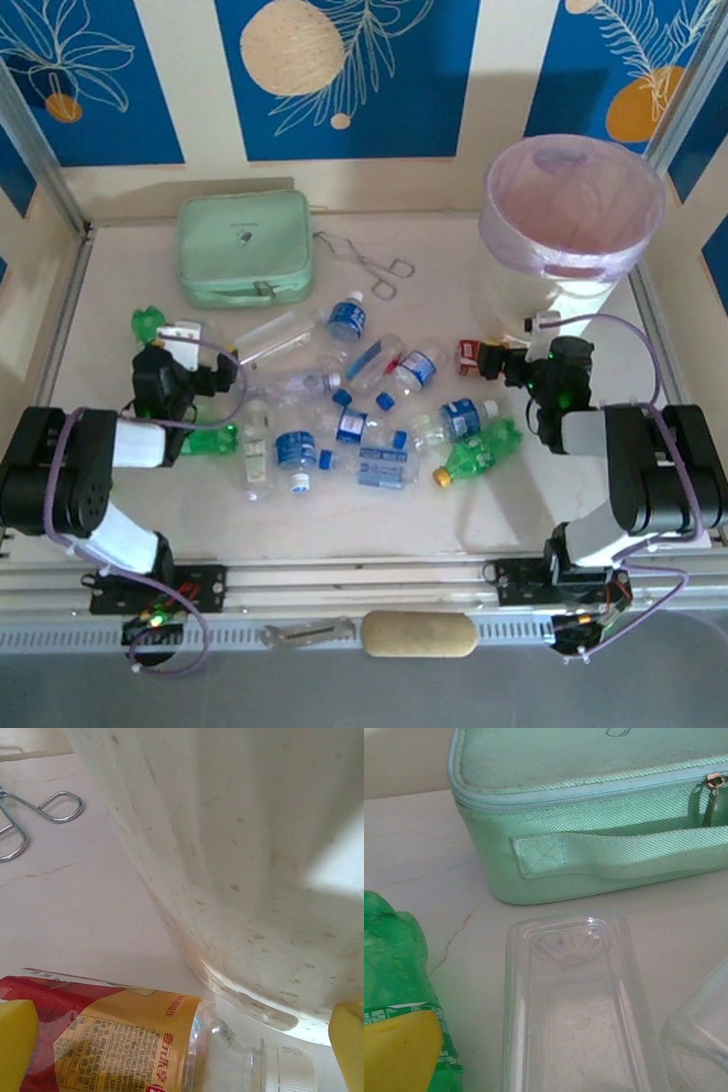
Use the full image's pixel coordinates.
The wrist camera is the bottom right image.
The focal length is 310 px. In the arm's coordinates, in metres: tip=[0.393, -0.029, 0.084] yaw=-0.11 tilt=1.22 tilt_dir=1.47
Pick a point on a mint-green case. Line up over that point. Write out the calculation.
Mint-green case: at (624, 829)
Going straight down, the gripper lands at: (598, 1088)
Error right in the picture: about 0.022 m
Error up in the picture: about 0.122 m
Picture right, in the arm's axes = (cos(yaw), sin(yaw)) = (cos(-0.11), sin(-0.11)) = (0.994, -0.110)
Picture up, in the arm's axes = (-sin(yaw), cos(yaw)) = (0.110, 0.994)
Move = error right * picture right + error up * picture up = 0.022 * (0.994, -0.110) + 0.122 * (0.110, 0.994) = (0.035, 0.119) m
Target = tip + move = (0.393, -0.029) + (0.035, 0.119) = (0.428, 0.090) m
Distance to move = sqrt(0.035^2 + 0.119^2) = 0.124 m
Lined up already (within 0.02 m)? 0.124 >= 0.02, so no
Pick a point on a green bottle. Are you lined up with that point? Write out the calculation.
Green bottle: at (376, 960)
Going straight down, the gripper lands at: (598, 1088)
Error right in the picture: about -0.097 m
Error up in the picture: about 0.040 m
Picture right, in the arm's axes = (cos(yaw), sin(yaw)) = (cos(-0.11), sin(-0.11)) = (0.994, -0.110)
Picture up, in the arm's axes = (-sin(yaw), cos(yaw)) = (0.110, 0.994)
Move = error right * picture right + error up * picture up = -0.097 * (0.994, -0.110) + 0.040 * (0.110, 0.994) = (-0.092, 0.050) m
Target = tip + move = (0.393, -0.029) + (-0.092, 0.050) = (0.301, 0.021) m
Distance to move = sqrt((-0.092)^2 + 0.050^2) = 0.105 m
Lined up (within 0.02 m)? 0.105 >= 0.02, so no
